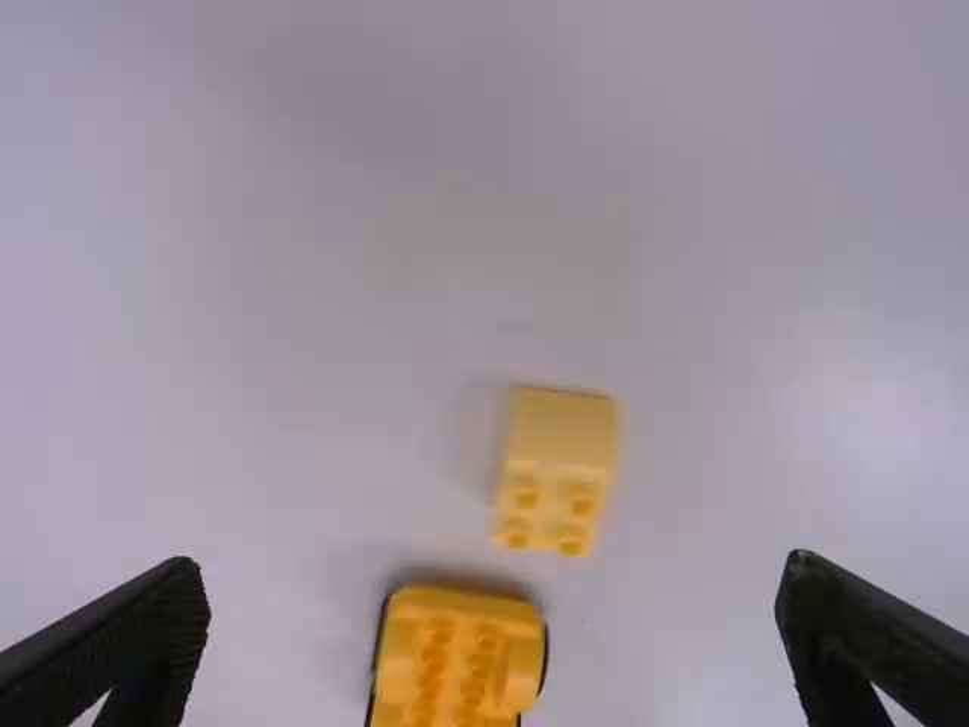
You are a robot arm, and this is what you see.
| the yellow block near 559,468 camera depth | 16.7 cm |
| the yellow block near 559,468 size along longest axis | 4.9 cm |
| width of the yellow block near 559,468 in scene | 3.2 cm |
